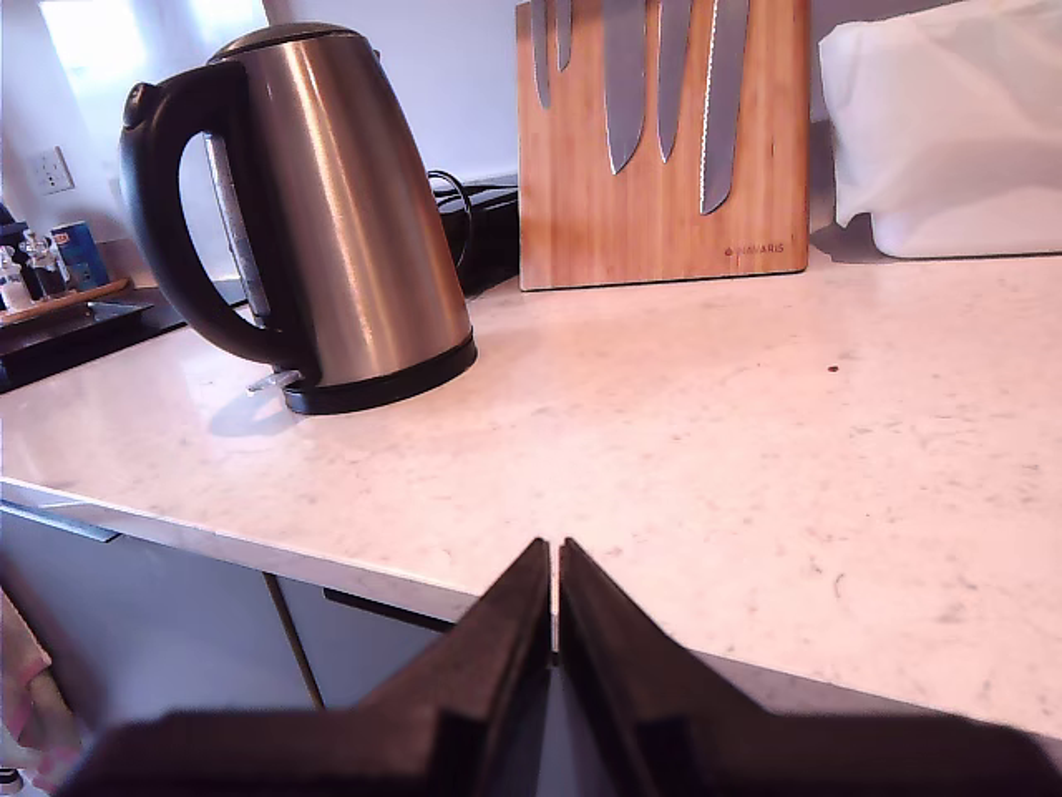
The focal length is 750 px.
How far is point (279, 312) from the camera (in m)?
0.50
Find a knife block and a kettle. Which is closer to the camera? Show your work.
Knife block: pixel (573, 200), depth ≈ 73.7 cm
Kettle: pixel (339, 210), depth ≈ 48.5 cm
Depths: 48.5 < 73.7
Answer: kettle
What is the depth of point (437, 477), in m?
0.40
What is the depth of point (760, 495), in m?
0.32
